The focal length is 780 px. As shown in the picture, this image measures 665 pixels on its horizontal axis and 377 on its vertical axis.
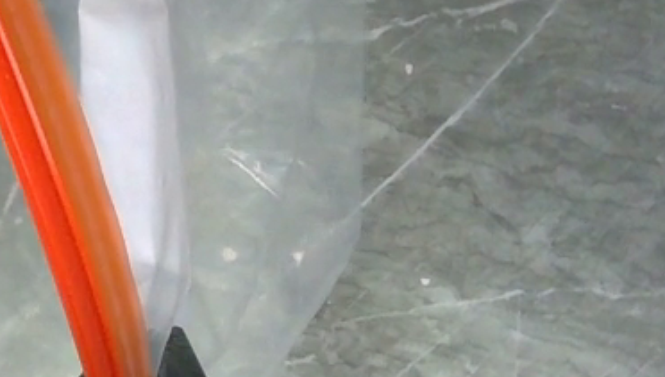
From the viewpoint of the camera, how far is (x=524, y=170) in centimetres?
41.3

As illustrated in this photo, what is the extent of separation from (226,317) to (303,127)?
0.10 meters

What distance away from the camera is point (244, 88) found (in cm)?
40.5

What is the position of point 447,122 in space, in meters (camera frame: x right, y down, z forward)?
(0.055, -0.032, 0.413)

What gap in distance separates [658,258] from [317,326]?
169 millimetres

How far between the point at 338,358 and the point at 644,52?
0.21 metres

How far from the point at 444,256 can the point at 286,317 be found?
8.4 cm

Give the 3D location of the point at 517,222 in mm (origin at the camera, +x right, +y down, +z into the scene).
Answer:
(88, 18, 408)

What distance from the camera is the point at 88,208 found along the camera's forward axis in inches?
3.43

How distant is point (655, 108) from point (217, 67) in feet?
0.72

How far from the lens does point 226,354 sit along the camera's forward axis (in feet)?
1.26

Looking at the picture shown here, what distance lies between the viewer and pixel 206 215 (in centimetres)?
39.0

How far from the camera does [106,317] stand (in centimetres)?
8.8

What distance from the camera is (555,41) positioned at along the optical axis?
16.68 inches

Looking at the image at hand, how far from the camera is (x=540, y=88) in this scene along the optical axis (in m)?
0.42

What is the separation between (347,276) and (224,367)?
3.03 inches

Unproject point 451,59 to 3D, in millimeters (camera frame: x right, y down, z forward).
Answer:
(57, -64, 418)

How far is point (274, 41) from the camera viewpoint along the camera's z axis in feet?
1.35
